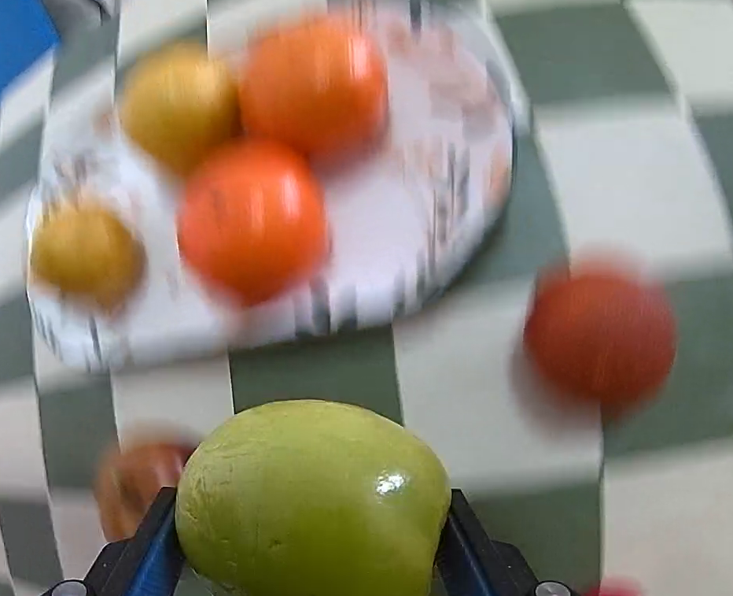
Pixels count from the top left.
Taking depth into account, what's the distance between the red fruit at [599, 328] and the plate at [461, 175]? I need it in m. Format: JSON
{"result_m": 0.088}
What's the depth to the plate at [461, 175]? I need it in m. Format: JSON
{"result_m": 0.194}
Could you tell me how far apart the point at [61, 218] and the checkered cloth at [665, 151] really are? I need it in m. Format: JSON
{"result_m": 0.279}
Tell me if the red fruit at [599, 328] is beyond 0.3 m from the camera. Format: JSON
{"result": false}
